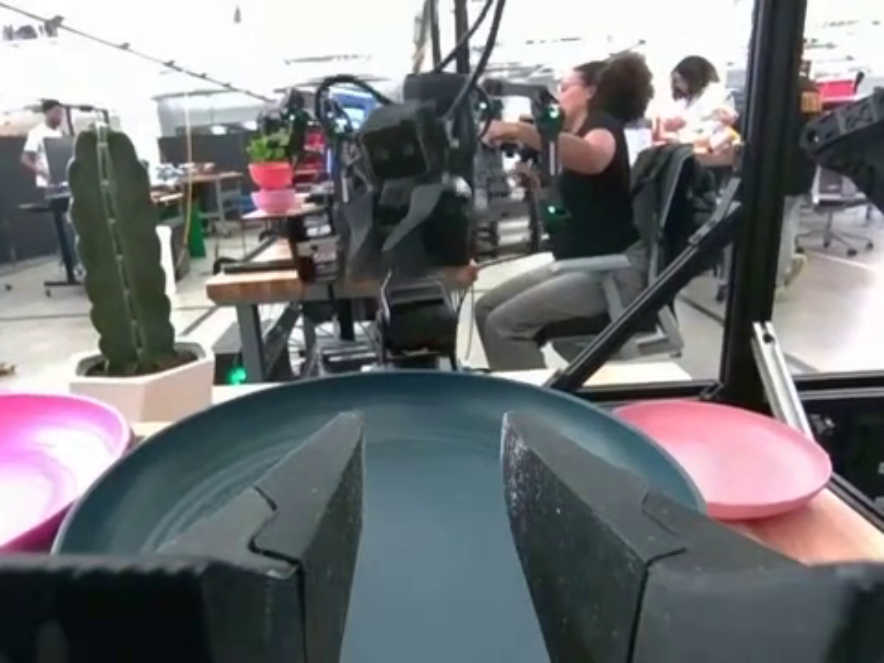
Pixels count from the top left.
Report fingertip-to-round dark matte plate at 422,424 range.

6.3 in

